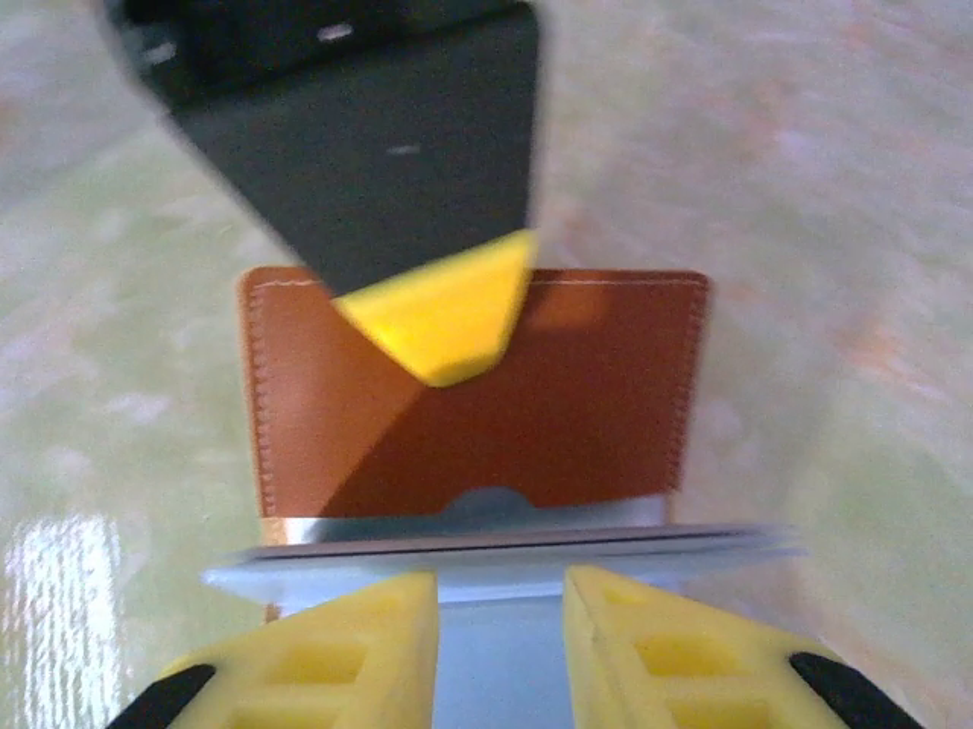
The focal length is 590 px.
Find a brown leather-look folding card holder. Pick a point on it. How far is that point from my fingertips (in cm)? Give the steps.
Where the fingertips would meet: at (501, 597), depth ≈ 9.3 cm
Brown leather-look folding card holder: at (575, 421), depth ≈ 13.8 cm
Forward = object depth − fingertip depth = 13.8 − 9.3 = 4.5 cm
Right of the fingertips ≈ 1.8 cm
Down from the fingertips ≈ -2.3 cm
Total distance = √(forward² + right² + down²) = √(4.5² + 1.8² + (-2.3)²) = 5.4 cm
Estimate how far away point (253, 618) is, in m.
0.14
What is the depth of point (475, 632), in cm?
13.8
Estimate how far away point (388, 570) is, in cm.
10.2
